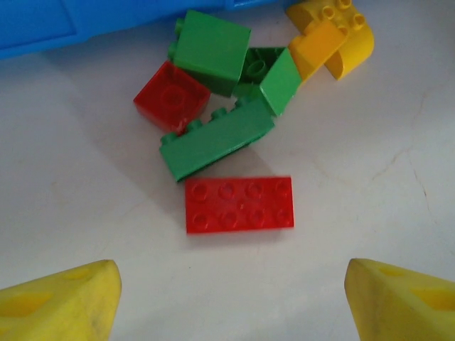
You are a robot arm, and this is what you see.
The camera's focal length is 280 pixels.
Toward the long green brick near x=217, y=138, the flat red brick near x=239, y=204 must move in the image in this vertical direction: up.
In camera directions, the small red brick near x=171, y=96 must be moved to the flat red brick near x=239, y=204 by 38 mm right, 61 mm down and 2 mm forward.
